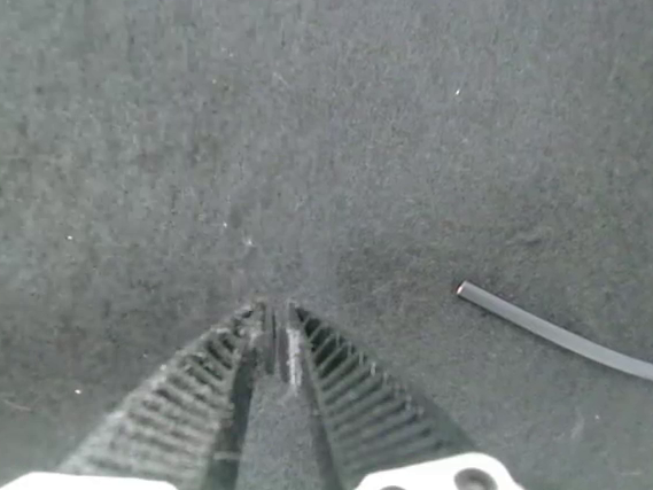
Q1. Which is more close to camera, the spot at pixel [593, 22] or the spot at pixel [356, 386]?
A1. spot at pixel [356, 386]

Q2. How far away from the viewer does the spot at pixel [426, 231] sit (millimeters)?
A2. 150

Q3. Tell which is farther away: the spot at pixel [336, 458] or the spot at pixel [620, 148].
A3. spot at pixel [620, 148]

Q4. Please tell me the depth of the spot at pixel [561, 440] as seen from the camera. Measure in millimeters.
A4. 162

Q5. I want to know how far the spot at pixel [479, 170] is from the camera. Measure in millimeters.
A5. 148

